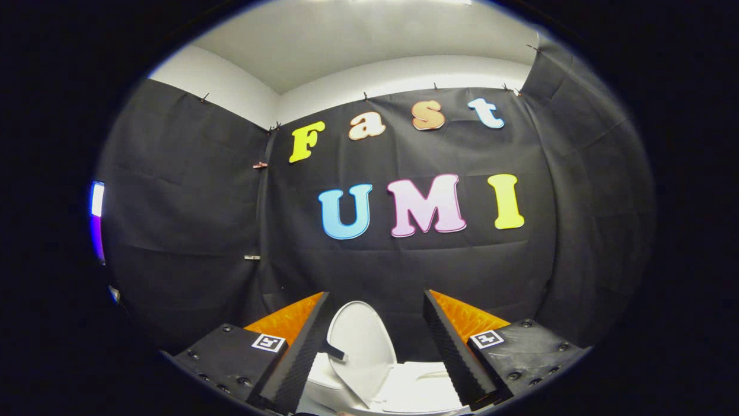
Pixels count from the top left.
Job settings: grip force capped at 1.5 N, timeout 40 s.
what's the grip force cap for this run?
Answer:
The grip force is capped at 1.5 N.
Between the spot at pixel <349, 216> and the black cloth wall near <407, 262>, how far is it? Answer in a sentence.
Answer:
A string stretched from the black cloth wall near <407, 262> to the spot at pixel <349, 216> would measure 0.410 m.
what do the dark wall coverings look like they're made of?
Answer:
Black fabric
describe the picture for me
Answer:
A fisheye view past two open gripper jaws shows a white toilet-like object with an upright oval lid, in front of dark hangings with colorful letters spelling "Fast UMI".
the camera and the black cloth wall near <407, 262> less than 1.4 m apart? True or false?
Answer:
True
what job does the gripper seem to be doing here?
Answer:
Possibly opening or closing a lid
